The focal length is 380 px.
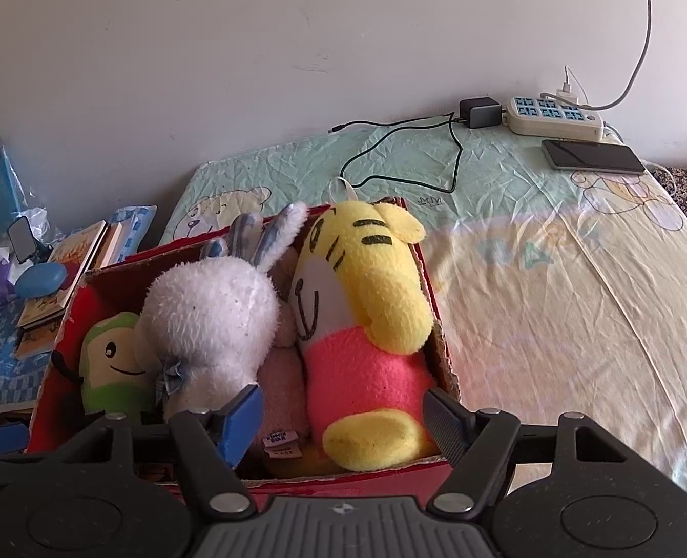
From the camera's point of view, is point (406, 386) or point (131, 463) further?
point (406, 386)

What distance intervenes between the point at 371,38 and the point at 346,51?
0.150ft

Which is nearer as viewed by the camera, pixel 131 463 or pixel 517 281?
pixel 131 463

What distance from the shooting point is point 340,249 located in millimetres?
208

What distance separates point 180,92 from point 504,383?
65.6 cm

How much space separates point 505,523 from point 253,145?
2.320 feet

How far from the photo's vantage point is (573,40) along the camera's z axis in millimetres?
502

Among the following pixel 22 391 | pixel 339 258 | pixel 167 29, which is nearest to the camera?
pixel 339 258

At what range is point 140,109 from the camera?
0.59 meters

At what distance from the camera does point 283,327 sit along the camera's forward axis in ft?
0.76

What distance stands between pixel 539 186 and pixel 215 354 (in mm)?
457

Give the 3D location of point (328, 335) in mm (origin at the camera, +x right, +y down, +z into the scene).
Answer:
(-9, 31, 214)

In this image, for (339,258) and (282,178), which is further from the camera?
(282,178)

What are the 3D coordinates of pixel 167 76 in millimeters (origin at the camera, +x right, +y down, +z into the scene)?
(-302, -356, 550)

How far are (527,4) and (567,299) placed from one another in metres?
0.51

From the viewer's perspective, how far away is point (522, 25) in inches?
19.63

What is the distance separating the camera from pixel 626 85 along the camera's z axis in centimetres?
54.4

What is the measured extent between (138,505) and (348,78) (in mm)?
655

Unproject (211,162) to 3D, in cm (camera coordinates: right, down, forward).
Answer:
(-25.0, -22.4, 68.1)

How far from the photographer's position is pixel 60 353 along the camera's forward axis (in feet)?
0.79

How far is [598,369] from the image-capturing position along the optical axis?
0.924ft

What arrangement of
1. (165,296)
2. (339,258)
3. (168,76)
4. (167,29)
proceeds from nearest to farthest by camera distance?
(165,296) < (339,258) < (167,29) < (168,76)

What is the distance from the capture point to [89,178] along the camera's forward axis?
668mm
